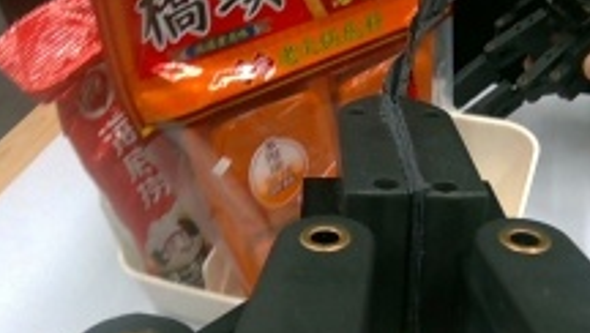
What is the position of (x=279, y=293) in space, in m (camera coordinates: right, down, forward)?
(-0.002, 0.015, 0.068)

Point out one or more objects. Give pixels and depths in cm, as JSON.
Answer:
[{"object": "bin", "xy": [495, 154], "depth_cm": 35.9}]

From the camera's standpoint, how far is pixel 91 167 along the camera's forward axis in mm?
301

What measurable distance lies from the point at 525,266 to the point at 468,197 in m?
0.02

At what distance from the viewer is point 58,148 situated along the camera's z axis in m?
0.54

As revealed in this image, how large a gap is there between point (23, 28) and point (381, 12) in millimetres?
164

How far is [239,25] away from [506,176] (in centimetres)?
19.2

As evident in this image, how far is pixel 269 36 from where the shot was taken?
27.9 centimetres

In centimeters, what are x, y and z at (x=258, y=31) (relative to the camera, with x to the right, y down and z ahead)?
(-1.6, -6.2, 27.6)

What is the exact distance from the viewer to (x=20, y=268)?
0.44m

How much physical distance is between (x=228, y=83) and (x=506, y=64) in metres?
0.24

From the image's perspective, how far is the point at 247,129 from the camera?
287 mm

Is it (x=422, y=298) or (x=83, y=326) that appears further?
(x=83, y=326)

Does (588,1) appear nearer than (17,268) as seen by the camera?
Yes

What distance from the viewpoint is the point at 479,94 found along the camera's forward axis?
42.6 cm

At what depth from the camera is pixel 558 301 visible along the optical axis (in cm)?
6.4

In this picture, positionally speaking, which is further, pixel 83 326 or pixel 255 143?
pixel 83 326

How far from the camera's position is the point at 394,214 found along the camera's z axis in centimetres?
8.7
